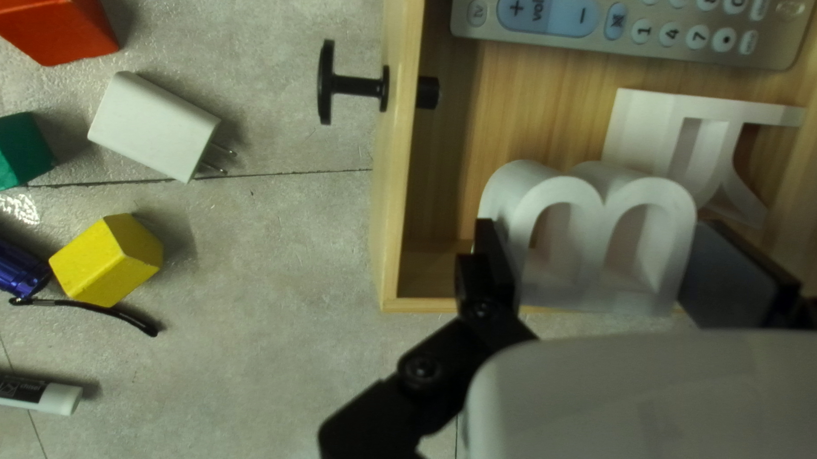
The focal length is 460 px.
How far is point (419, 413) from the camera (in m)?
0.096
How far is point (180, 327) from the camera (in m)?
0.309
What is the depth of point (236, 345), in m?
0.322
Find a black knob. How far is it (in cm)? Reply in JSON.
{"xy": [333, 83], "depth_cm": 16.2}
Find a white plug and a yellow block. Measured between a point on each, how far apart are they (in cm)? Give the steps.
White plug: pixel (151, 126), depth ≈ 23.9 cm
Yellow block: pixel (109, 260), depth ≈ 24.5 cm
Difference across the image ≈ 7.6 cm
Depth difference = 24.5 - 23.9 = 0.6 cm
Straight-line distance = √(difference across the image² + depth difference²) = √(7.6² + 0.6²) = 7.6 cm
